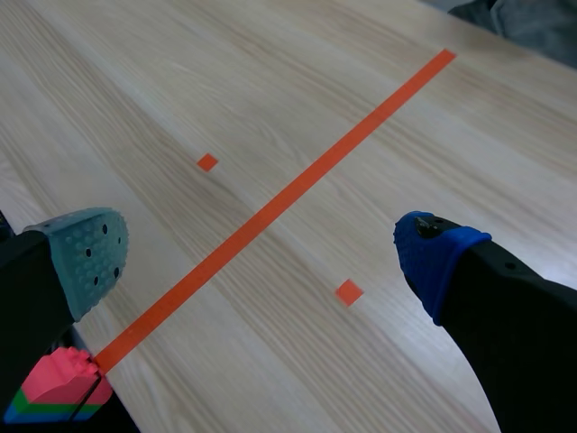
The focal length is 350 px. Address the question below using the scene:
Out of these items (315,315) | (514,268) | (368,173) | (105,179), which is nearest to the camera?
(514,268)

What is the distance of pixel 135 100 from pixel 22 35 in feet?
0.888

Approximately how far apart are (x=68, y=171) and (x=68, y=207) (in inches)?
2.08

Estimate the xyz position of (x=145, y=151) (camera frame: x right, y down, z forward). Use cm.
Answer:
(-18.2, -7.9, 43.2)

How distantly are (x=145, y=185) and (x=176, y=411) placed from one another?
24.1cm

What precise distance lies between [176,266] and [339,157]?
214 millimetres

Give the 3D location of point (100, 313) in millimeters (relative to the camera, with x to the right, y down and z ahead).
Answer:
(-192, 98, 346)

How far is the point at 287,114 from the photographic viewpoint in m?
0.438

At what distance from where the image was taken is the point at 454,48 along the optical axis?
46.6cm

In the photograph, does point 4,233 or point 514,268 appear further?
point 4,233

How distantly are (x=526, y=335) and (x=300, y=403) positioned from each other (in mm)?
270

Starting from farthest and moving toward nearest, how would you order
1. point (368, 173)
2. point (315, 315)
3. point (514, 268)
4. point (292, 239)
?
point (368, 173) → point (292, 239) → point (315, 315) → point (514, 268)

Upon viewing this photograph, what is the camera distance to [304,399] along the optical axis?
29.9 centimetres

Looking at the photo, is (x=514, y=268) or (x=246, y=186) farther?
(x=246, y=186)

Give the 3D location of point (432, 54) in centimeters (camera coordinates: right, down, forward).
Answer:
(18.3, -21.3, 46.4)

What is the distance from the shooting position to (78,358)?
1.045ft

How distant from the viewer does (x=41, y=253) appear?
0.083 meters

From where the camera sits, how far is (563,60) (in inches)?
17.49

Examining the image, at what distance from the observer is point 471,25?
19.04 inches

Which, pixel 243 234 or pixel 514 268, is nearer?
pixel 514 268

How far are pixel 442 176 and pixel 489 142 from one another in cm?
7.5

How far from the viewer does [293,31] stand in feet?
1.658

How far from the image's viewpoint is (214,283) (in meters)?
0.351
